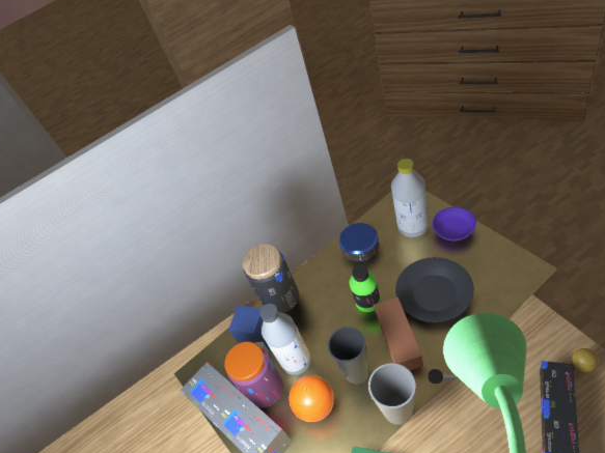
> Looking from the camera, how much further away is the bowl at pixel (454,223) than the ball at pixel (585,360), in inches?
10.8in.
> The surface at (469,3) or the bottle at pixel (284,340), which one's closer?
The bottle at pixel (284,340).
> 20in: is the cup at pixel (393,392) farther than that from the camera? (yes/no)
Yes.
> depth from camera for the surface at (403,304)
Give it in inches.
40.6in.
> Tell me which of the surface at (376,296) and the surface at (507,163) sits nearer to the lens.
The surface at (376,296).
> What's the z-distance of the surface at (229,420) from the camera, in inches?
35.7in.
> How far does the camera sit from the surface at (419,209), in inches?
42.7in.
